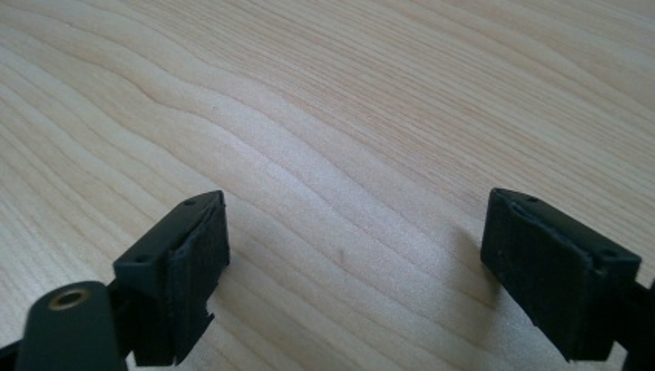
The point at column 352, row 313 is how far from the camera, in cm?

Looks like 9.6 centimetres.

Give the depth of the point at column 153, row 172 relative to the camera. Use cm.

The point at column 153, row 172 sits about 11.8 centimetres away.

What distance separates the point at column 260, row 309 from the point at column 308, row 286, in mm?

Roughly 15 millimetres in a straight line.

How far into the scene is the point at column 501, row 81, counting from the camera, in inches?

Maybe 5.5 inches.

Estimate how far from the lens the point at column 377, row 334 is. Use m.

Roughly 0.093 metres.

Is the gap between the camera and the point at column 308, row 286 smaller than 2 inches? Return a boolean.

false

